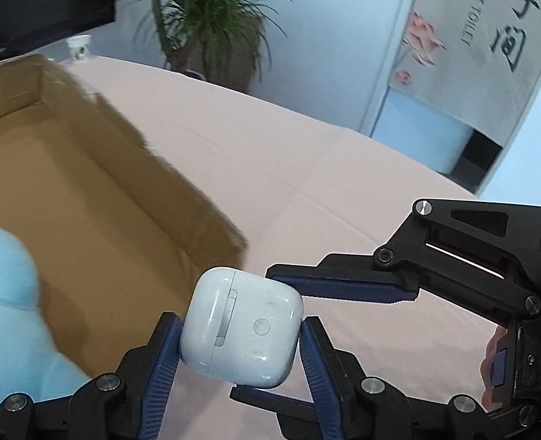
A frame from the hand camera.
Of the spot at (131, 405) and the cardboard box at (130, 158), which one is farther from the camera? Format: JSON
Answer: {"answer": "cardboard box at (130, 158)"}
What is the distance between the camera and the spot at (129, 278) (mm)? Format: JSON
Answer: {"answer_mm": 253}
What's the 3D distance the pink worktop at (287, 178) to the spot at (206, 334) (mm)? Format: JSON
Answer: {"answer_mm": 337}
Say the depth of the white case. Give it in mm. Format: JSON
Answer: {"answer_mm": 130}
